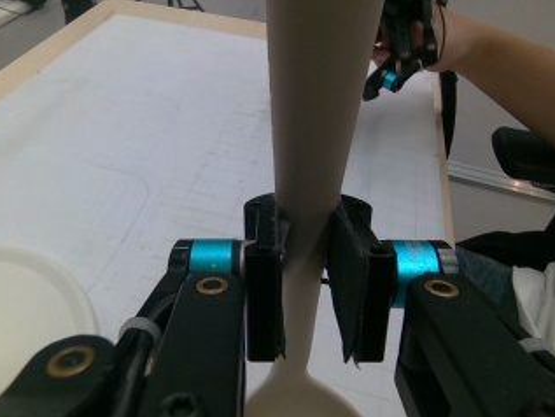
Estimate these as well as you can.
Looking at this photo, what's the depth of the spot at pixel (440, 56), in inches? Roughly 15.3 in from the viewpoint.
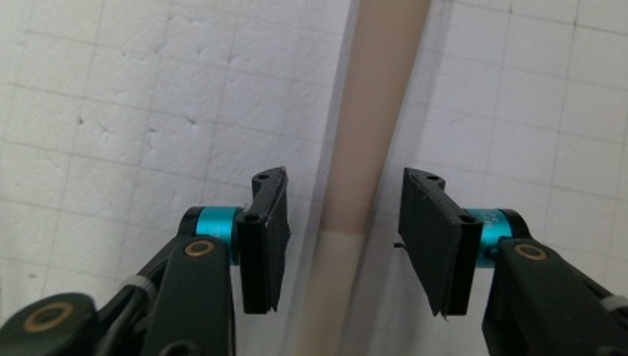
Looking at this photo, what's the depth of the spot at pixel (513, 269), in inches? Roughly 2.4 in from the viewpoint.
